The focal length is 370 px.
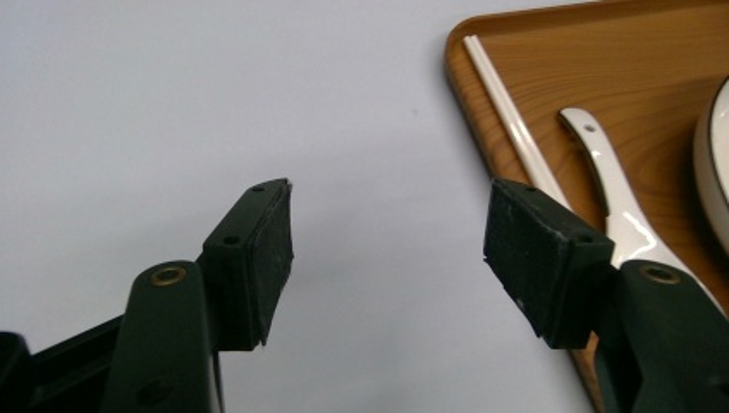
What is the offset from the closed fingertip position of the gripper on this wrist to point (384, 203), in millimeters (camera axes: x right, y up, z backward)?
(0, 9, -70)

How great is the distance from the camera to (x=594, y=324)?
0.08 m

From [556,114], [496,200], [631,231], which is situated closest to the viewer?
[496,200]

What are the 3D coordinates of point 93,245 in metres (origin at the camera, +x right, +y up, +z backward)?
(-0.115, -0.016, -0.158)

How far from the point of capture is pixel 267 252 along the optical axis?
0.270ft

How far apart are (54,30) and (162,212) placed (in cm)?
12.5

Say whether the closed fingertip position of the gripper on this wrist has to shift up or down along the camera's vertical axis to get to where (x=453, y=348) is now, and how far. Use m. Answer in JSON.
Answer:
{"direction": "down", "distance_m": 0.054}

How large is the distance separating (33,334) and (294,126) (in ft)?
0.45

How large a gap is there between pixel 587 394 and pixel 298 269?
0.456ft

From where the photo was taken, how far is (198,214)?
16.8cm

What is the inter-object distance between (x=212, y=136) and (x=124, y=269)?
7.1 cm

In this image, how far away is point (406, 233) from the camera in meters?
0.18

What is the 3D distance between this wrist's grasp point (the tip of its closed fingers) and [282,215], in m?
0.04

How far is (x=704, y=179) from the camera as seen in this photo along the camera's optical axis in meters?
0.18

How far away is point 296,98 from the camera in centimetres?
19.9

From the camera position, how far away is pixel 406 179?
19.1 cm

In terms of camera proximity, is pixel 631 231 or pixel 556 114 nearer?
pixel 631 231

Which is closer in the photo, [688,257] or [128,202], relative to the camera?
[128,202]

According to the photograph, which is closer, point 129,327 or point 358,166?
point 129,327

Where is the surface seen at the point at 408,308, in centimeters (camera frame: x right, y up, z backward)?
(1.9, -4.5, -16.5)

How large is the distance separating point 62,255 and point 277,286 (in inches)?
4.88

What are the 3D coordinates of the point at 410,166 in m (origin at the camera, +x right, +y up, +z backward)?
(0.024, 0.021, -0.194)

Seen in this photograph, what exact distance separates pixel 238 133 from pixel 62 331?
10.9 cm

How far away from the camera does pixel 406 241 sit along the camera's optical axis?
177mm

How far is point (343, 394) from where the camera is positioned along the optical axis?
0.490ft

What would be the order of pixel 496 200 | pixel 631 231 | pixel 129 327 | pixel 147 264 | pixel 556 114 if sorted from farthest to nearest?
1. pixel 556 114
2. pixel 631 231
3. pixel 147 264
4. pixel 496 200
5. pixel 129 327

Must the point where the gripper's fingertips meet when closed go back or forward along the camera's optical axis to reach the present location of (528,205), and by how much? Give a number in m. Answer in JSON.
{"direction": "back", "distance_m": 0.026}
